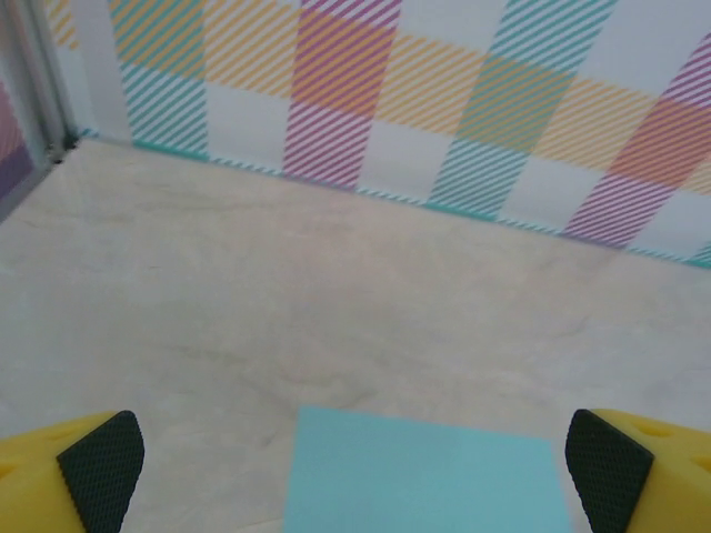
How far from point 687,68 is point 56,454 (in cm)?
52.6

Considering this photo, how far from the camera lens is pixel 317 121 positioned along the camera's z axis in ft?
1.504

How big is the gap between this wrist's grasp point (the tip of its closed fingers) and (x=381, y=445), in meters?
0.226

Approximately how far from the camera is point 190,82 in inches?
17.32

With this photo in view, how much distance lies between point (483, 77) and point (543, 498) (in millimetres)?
360

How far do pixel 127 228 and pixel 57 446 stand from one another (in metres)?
0.359

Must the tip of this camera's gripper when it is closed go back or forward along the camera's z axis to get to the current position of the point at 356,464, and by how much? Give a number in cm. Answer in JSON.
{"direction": "forward", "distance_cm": 19.5}

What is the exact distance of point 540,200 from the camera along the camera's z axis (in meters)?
0.503

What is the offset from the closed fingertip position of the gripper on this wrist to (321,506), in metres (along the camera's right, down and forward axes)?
(-0.018, 0.111, 0.173)

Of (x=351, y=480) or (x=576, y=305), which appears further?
(x=576, y=305)

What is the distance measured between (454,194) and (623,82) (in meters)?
0.192

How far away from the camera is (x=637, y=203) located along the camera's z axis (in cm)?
49.7

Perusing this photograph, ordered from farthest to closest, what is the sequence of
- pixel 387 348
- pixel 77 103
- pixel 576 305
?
pixel 77 103 → pixel 576 305 → pixel 387 348

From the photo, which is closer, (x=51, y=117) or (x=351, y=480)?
(x=351, y=480)

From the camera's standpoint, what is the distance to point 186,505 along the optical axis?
0.252 meters

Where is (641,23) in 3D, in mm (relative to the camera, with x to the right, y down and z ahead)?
(252, -211, 372)

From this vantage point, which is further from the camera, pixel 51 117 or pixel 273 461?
pixel 51 117

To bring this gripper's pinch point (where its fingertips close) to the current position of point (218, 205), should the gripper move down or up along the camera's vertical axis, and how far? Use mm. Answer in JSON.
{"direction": "up", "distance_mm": 97}

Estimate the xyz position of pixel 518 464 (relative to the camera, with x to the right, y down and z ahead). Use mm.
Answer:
(121, 140, 309)

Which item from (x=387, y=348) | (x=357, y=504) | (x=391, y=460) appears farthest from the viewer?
(x=387, y=348)

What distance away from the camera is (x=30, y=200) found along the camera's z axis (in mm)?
393

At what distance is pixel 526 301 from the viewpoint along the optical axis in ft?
1.396

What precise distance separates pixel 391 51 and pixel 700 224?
418 millimetres

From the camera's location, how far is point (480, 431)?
0.321 metres

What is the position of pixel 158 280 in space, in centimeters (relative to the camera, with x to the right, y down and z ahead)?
(-15.7, 1.0, 35.9)

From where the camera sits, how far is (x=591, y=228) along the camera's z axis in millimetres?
527

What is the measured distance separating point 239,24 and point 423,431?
1.265 feet
